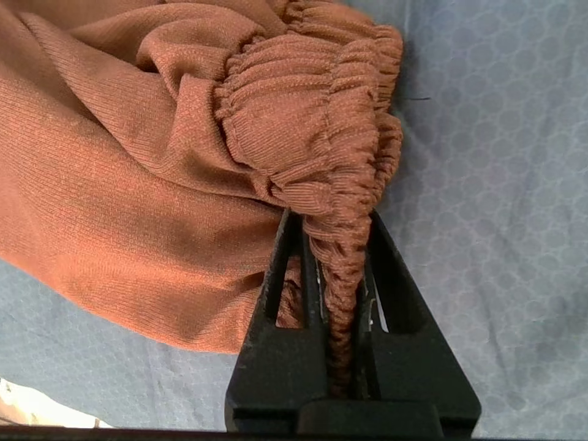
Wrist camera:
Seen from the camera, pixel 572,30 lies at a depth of 113 mm.
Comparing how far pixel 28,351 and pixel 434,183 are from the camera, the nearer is pixel 434,183.
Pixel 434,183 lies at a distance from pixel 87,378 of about 247 mm.
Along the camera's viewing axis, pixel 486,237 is 136 mm out.
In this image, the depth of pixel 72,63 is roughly 136 mm.
